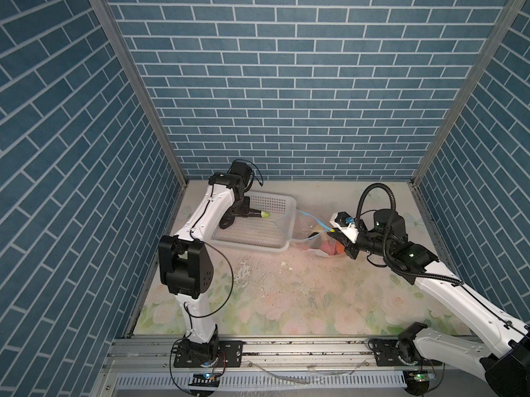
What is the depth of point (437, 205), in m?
1.109
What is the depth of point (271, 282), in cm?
90.1
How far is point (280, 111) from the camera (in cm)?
98.1
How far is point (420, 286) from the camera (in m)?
0.535
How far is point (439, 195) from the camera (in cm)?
108.7
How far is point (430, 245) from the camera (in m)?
1.019
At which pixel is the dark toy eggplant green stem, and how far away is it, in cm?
(251, 212), 106.0 cm
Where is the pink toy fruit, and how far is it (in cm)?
(330, 246), 79.3 cm
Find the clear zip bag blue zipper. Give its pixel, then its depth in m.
(304, 232), 0.985 m
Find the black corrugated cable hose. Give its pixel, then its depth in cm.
(442, 278), 50.4 cm
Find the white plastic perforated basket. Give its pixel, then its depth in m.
(266, 234), 0.545 m
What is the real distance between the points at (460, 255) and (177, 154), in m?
1.293
